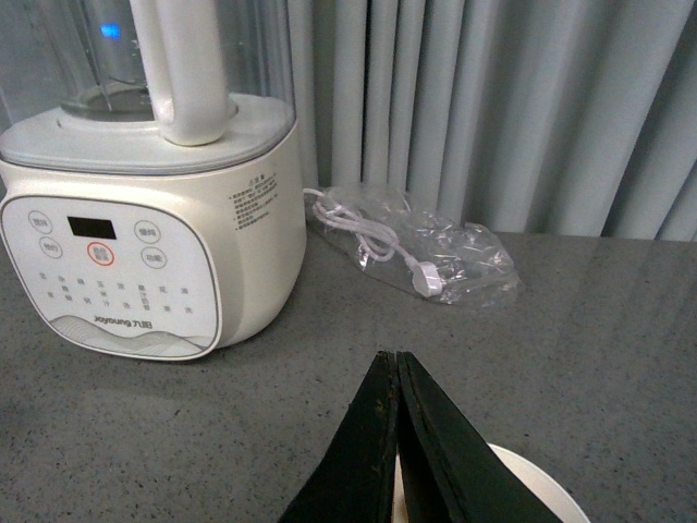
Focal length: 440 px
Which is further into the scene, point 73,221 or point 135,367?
Point 135,367.
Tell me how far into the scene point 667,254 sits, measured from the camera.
0.525 m.
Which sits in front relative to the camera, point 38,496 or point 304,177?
Point 38,496.
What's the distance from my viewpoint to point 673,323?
0.415 m.
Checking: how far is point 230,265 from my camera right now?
0.293 m.
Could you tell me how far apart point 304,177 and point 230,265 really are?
0.282 m.
